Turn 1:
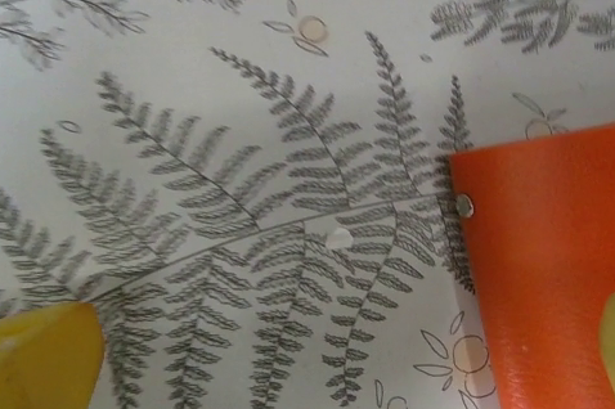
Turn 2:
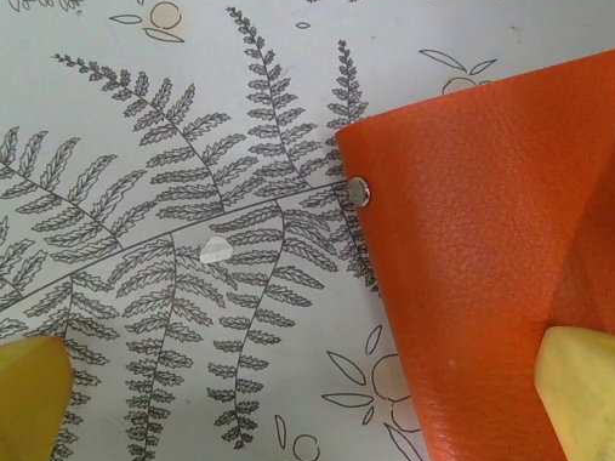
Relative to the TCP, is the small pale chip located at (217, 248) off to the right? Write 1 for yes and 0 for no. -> 0
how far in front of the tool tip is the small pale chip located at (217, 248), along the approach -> Approximately 2.1cm
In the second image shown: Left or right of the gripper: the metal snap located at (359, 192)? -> Right
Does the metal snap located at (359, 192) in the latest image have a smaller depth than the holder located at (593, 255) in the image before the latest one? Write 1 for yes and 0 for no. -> 1
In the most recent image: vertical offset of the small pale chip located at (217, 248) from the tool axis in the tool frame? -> 1.2cm up
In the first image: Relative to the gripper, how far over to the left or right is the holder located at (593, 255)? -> 6.3cm to the right
